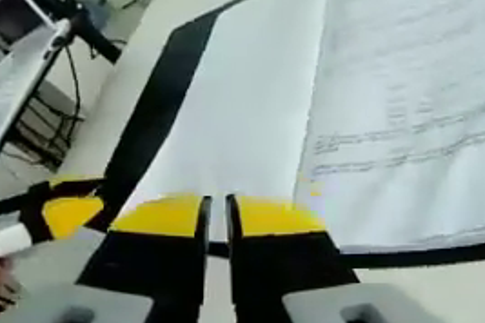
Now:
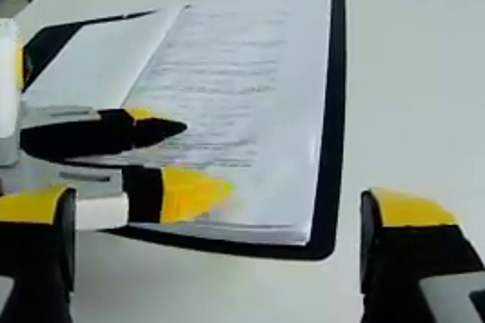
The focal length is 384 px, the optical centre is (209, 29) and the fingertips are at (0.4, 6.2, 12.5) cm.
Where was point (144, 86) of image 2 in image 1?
[330, 63]
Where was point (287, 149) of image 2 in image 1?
out of view
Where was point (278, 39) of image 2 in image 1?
out of view
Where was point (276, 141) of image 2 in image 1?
out of view
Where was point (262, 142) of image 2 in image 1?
out of view
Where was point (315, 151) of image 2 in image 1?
out of view
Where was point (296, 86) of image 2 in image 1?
out of view
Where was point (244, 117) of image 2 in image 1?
[475, 67]
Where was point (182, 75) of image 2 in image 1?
[371, 35]
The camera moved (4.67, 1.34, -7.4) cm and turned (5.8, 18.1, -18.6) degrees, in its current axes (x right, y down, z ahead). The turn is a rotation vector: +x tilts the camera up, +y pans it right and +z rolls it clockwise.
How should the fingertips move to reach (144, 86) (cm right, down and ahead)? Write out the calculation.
In image 1: (330, 63)
Lens distortion: too large to triangulate
Estimated depth ≈ 36.7 cm
Right of the camera = (x - centre x) * depth / focal length = (144 - 209) * 36.7 / 384 = -6.2 cm
Down from the camera = (y - centre y) * depth / focal length = (86 - 29) * 36.7 / 384 = 5.4 cm
From the fingertips = (right, down, depth) - fingertips = (-6.2, 5.4, 36.7) - (0.4, 6.2, 12.5) = (-6.6, -0.8, 24.2) cm
Would the fingertips close on that exact spot? no
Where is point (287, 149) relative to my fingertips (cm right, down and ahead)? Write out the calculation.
In image 1: out of view, so can't triangulate
Estimated depth ≈ 24.6 cm
Right of the camera ≈ 5.3 cm
Down from the camera ≈ 8.1 cm
From the fingertips = (right, down, depth) - fingertips = (5.3, 8.1, 24.6) - (0.4, 6.2, 12.5) = (4.9, 1.9, 12.1) cm
Would the fingertips close on that exact spot? no
